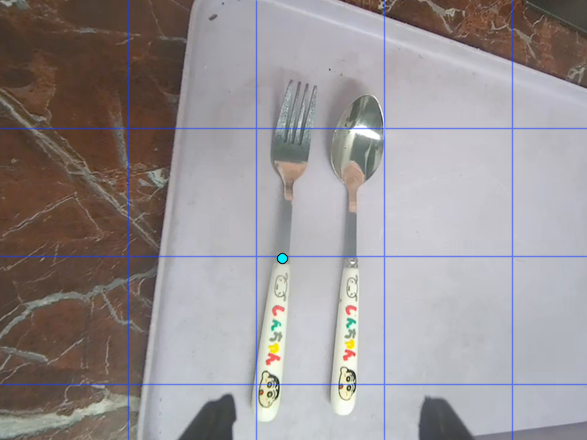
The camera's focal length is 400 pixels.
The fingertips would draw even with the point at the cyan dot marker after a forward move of 129 millimetres.
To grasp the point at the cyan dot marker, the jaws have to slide left.
